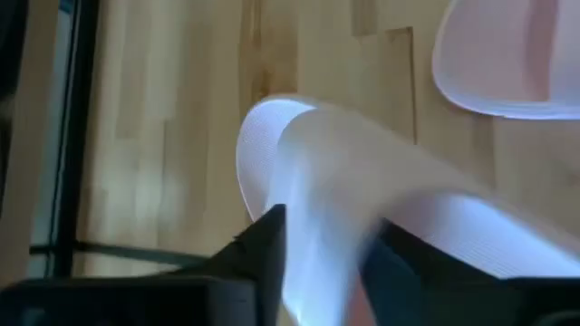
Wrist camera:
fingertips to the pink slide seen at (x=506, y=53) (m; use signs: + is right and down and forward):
+0.120, -0.059, +0.094
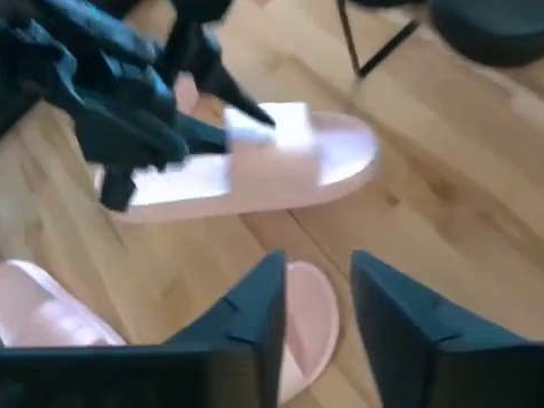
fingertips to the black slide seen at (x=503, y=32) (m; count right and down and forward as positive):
+0.093, -0.071, +0.102
